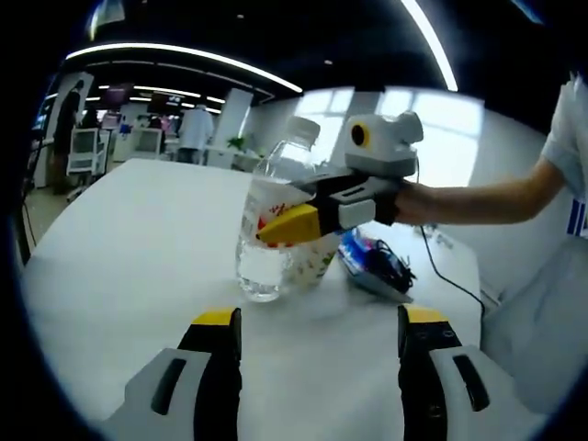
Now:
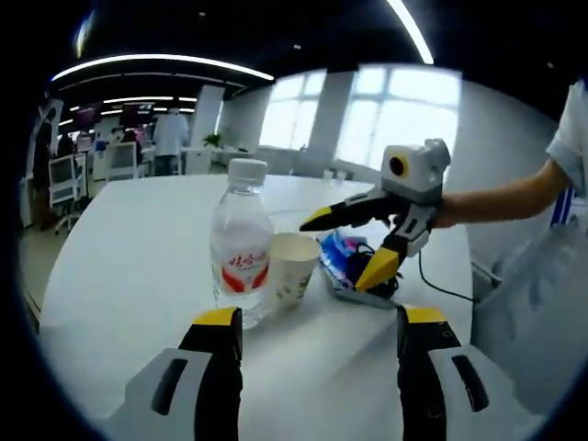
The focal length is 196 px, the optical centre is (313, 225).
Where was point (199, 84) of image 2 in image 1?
[229, 86]
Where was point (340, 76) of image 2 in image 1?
[366, 95]
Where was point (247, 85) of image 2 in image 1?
[275, 95]
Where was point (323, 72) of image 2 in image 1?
[351, 90]
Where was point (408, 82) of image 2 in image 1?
[432, 107]
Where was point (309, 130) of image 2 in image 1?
[332, 146]
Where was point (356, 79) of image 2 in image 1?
[381, 100]
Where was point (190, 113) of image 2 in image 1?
[216, 114]
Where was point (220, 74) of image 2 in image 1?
[250, 80]
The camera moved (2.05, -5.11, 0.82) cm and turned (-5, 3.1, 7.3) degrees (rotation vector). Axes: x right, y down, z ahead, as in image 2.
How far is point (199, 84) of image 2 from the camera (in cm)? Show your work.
Match in image 1: (229, 86)
Lens distortion: too large to triangulate
Depth by eye ≈ 367.2 cm
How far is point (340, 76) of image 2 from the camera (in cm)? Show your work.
Match in image 1: (366, 95)
Lens distortion: too large to triangulate
Depth by eye ≈ 264.7 cm
